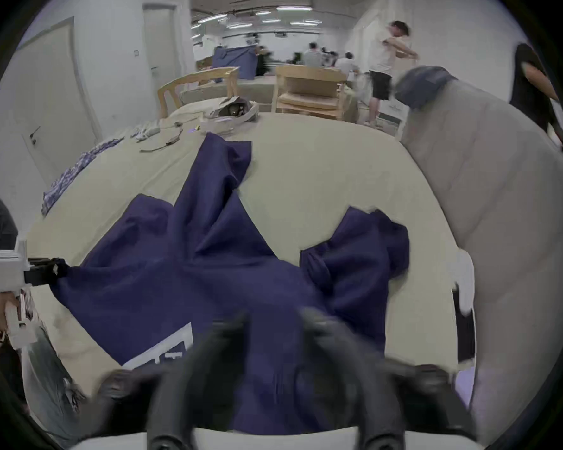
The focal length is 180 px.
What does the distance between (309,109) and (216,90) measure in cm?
109.1

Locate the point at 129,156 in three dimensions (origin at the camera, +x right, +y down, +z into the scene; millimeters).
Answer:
(-571, -268, 491)

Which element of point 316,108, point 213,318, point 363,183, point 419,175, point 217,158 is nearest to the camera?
point 213,318

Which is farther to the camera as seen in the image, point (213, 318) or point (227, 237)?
point (227, 237)

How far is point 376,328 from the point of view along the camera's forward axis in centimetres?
18.4

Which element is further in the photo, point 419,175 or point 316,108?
point 316,108

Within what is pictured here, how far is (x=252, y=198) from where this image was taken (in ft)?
1.152

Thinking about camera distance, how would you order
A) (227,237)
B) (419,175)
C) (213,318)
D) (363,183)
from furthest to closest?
1. (419,175)
2. (363,183)
3. (227,237)
4. (213,318)

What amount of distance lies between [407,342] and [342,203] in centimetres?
28.7

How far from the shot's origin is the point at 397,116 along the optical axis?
2566mm

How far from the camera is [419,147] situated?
1.668 ft

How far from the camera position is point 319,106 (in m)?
1.151

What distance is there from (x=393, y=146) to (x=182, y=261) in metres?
0.830

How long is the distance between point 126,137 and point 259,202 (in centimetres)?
94.9

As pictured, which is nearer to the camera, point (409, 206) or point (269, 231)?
point (269, 231)

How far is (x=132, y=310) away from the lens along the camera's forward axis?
0.192m

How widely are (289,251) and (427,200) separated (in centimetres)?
44.5

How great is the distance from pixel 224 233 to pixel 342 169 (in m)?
0.346

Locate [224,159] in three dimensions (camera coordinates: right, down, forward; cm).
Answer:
(-11.6, -13.6, 34.7)

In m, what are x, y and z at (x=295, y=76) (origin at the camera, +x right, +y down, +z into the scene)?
(0.107, -0.989, 0.936)

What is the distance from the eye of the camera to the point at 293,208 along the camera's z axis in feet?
1.121

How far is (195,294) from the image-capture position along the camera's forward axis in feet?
0.728

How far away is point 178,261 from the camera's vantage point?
0.246 meters
